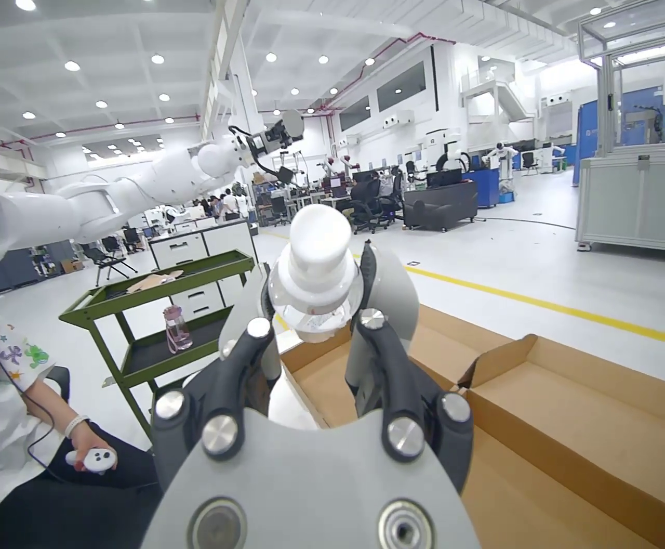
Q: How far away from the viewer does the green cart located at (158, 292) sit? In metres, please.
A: 0.949m
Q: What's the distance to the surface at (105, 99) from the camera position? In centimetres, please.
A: 500.0cm
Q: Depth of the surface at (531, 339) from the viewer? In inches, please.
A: 19.2in
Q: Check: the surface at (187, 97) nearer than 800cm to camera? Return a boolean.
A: true
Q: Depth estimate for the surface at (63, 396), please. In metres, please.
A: 0.679m
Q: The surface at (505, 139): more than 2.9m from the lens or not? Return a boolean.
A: true
